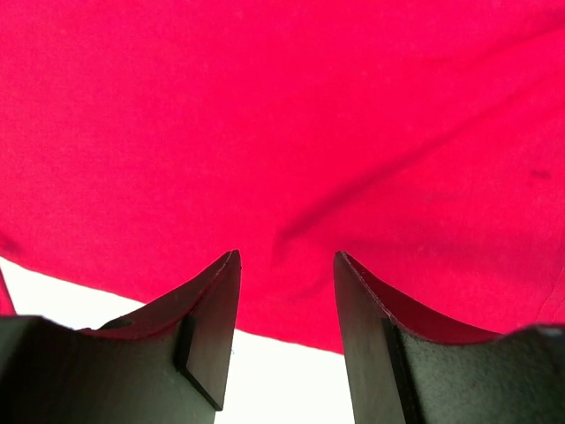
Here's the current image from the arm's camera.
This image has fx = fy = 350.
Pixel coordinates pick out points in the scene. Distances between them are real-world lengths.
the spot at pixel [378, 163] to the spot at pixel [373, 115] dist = 2.6 centimetres
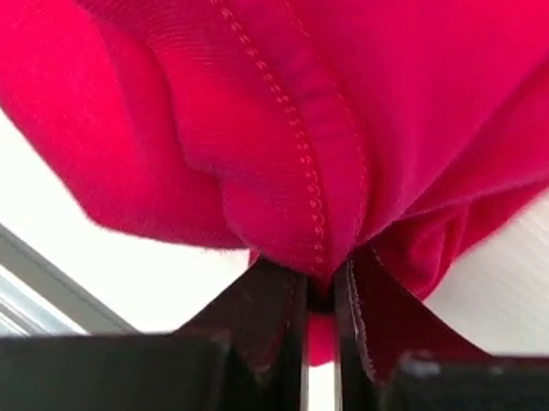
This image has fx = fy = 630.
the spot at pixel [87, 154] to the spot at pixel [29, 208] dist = 8.4 centimetres
